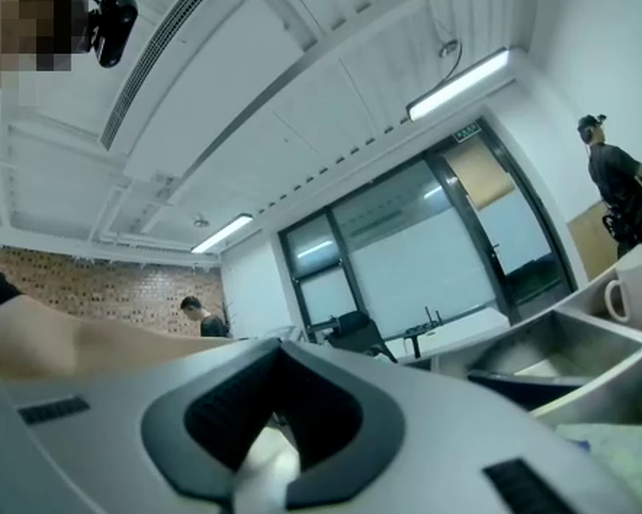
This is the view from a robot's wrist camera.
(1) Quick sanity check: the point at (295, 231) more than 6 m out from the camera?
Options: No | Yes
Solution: No
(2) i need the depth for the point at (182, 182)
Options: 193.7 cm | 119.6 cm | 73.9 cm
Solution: 193.7 cm
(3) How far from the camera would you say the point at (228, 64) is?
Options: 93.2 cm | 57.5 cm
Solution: 93.2 cm
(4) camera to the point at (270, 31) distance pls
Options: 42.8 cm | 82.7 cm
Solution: 82.7 cm
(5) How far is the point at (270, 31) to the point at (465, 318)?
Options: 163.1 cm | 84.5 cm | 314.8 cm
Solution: 314.8 cm
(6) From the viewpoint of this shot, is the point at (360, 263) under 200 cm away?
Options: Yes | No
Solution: No
